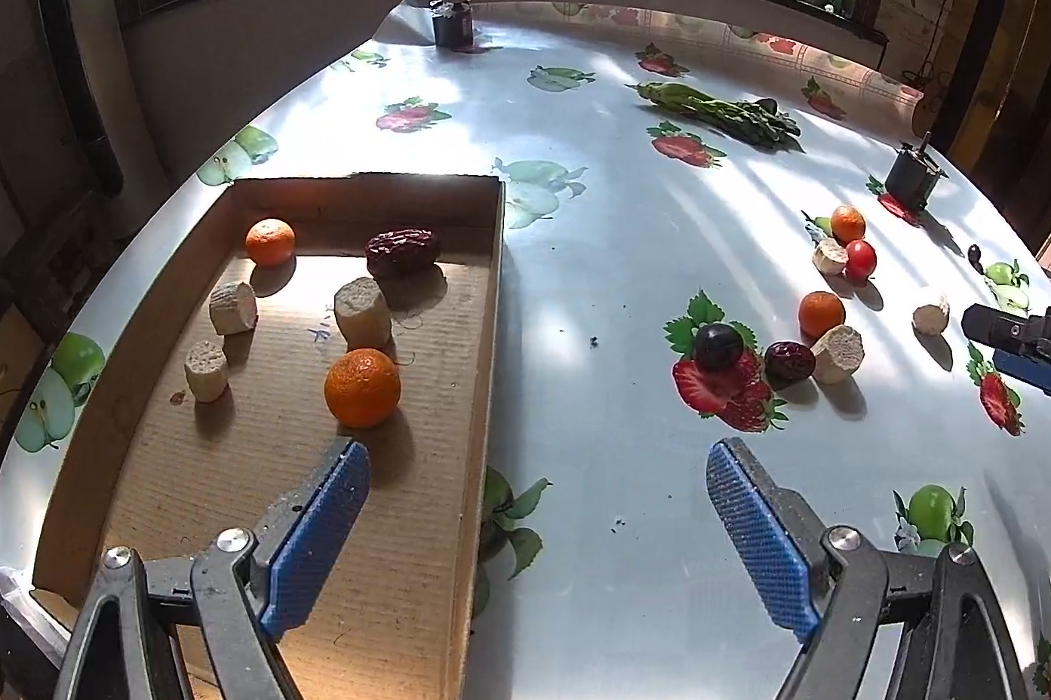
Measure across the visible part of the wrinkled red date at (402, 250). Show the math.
Actual span ~ 4.2 cm
Edge pixels: (366, 257), (439, 245)
Apparent span = sqrt((439 - 366)**2 + (257 - 245)**2) = 74 px
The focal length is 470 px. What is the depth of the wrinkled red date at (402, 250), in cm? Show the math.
Distance from the camera = focal length * actual span / apparent span = 470 * 4.2 / 74 = 26.7 cm
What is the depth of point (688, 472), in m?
0.198
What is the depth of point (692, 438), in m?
0.210
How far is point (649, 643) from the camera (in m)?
0.146
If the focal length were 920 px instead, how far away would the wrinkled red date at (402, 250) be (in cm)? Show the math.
Distance from the camera = focal length * actual span / apparent span = 920 * 4.2 / 74 = 52.2 cm
